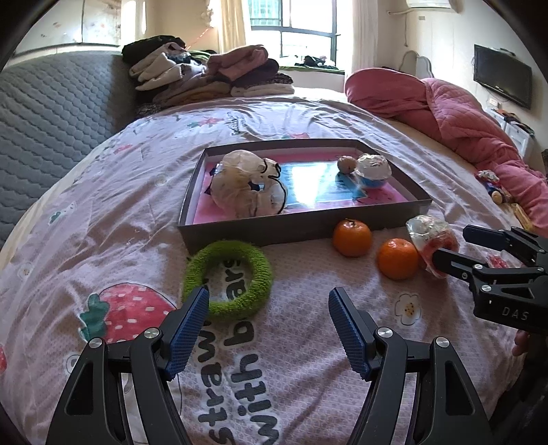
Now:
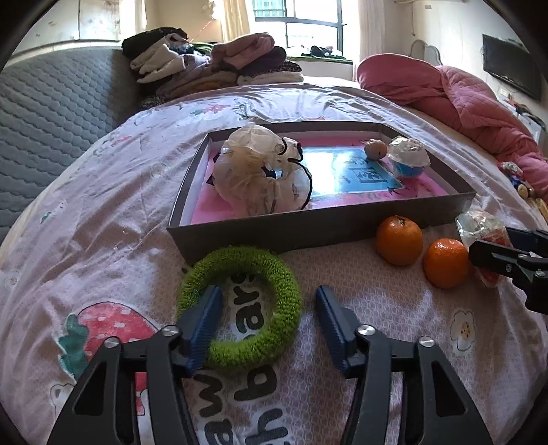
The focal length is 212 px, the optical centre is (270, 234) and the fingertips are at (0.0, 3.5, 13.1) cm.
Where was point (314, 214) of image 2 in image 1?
[286, 218]
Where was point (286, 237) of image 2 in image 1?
[264, 235]
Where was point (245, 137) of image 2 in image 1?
[235, 159]
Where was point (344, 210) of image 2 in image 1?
[311, 215]
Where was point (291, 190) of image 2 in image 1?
[270, 200]
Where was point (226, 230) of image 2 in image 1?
[220, 229]
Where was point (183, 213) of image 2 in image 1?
[187, 216]
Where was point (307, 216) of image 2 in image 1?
[281, 219]
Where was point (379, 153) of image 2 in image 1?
[349, 168]
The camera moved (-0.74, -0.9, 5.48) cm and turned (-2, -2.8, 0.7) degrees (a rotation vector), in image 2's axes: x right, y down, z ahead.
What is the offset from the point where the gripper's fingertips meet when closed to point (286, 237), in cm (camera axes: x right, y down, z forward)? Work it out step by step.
Same point in image 1: (264, 235)
Lens distortion: too large to triangulate
Depth ≈ 14.5 cm
Right of the camera = (x - centre x) · depth / focal length = (286 - 270) · 14.5 / 212 = 1.1 cm
Down from the camera = (y - centre y) · depth / focal length = (237 - 234) · 14.5 / 212 = 0.2 cm
Offset = (right, down, depth) - fingertips = (1.1, 0.2, 14.5) - (0.0, 3.5, 13.1) = (1.1, -3.3, 1.4) cm
Between the fingers? no
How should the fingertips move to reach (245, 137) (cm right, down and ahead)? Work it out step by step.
Same point in image 1: (235, 159)
Lens distortion: too large to triangulate
Depth ≈ 15.9 cm
Right of the camera ≈ -2.1 cm
Down from the camera ≈ -7.9 cm
Offset = (right, down, depth) - fingertips = (-2.1, -7.9, 15.9) - (0.0, 3.5, 13.1) = (-2.1, -11.4, 2.8) cm
Between the fingers? no
